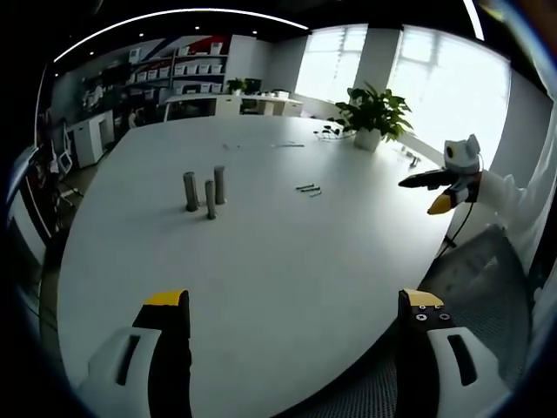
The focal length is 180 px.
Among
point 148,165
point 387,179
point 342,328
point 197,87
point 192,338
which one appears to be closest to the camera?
point 192,338

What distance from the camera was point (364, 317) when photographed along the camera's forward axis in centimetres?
19.4

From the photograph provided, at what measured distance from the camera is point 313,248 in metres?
0.276

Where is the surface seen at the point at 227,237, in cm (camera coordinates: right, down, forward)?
(-9.2, 3.5, 25.9)

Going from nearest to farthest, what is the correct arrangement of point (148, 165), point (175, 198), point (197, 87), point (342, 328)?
point (342, 328) → point (175, 198) → point (148, 165) → point (197, 87)

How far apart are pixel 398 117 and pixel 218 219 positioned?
89.3cm

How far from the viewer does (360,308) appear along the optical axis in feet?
0.669

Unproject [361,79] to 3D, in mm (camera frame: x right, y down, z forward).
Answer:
(1158, -2170, 2260)

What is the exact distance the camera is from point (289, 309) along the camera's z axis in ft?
0.631

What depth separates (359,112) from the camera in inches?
29.90

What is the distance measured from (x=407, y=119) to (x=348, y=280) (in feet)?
8.933

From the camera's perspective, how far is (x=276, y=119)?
1.024 meters

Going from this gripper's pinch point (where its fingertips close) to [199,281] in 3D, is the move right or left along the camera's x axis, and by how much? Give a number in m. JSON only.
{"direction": "left", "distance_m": 0.114}

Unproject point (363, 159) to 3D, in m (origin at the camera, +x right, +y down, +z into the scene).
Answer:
(0.306, -0.224, 0.710)

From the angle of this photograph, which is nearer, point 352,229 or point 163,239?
point 163,239

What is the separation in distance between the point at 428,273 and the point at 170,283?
1.453 feet

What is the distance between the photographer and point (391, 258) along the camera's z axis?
28.6 centimetres

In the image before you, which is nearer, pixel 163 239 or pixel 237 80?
pixel 163 239

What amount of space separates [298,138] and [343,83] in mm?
2996

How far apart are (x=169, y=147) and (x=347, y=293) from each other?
62.7 centimetres

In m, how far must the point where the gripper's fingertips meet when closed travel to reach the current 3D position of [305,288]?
0.110

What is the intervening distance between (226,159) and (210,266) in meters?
0.333

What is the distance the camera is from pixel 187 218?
0.270m

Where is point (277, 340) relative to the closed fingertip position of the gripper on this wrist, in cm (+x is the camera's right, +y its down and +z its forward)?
(-1.7, 7.5, 4.4)

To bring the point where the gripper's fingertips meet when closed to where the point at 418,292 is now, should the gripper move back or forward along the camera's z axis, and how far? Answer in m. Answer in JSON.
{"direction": "back", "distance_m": 0.023}

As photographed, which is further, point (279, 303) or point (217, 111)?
point (217, 111)

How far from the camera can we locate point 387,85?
1960 mm
